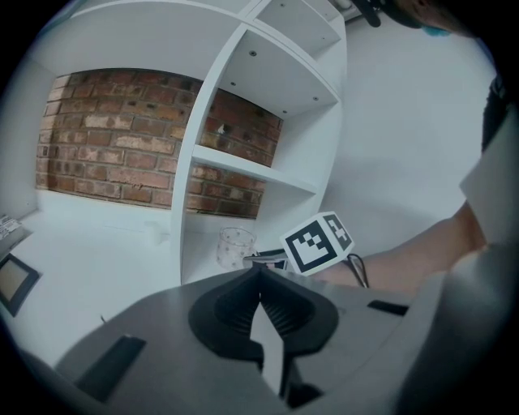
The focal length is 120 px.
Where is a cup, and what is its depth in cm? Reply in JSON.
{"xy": [235, 246], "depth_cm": 26.0}
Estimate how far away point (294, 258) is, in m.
0.153
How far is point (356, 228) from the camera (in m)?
0.466
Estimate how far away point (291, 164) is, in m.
0.355
